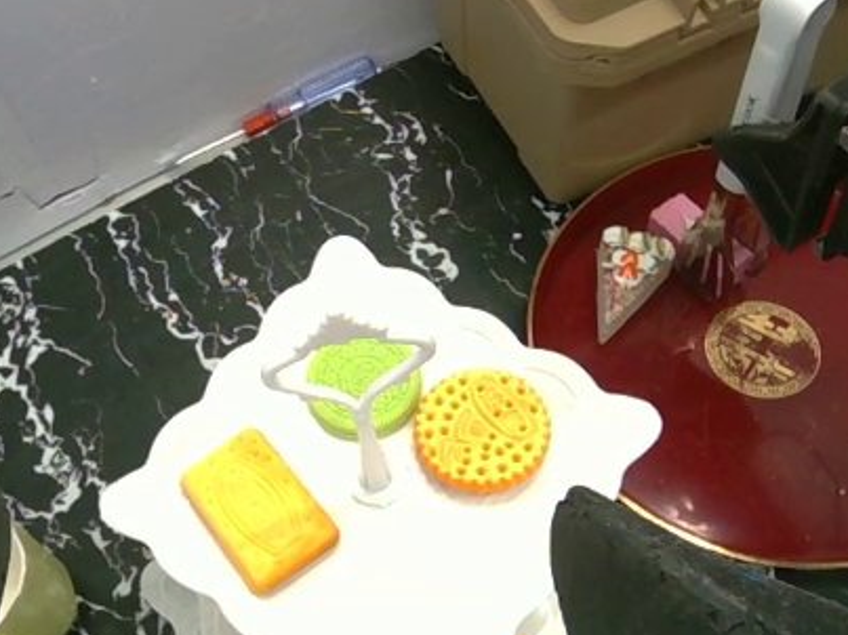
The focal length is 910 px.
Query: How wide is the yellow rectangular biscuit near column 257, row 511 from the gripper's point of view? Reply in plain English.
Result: Roughly 3.6 centimetres.
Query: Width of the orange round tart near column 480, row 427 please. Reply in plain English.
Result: My estimate is 4.6 centimetres.
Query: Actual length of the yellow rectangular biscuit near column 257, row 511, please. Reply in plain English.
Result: Estimated 5.6 centimetres.
